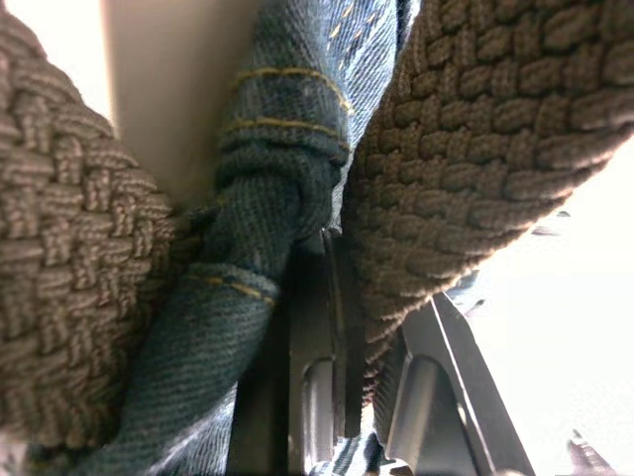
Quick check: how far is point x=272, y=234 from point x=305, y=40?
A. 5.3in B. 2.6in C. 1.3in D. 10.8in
C. 1.3in
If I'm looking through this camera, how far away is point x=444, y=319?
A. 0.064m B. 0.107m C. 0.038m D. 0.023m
A. 0.064m
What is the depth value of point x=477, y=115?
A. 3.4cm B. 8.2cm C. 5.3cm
C. 5.3cm
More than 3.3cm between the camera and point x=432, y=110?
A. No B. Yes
B. Yes
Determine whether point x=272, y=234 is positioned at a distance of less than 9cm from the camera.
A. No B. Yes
B. Yes
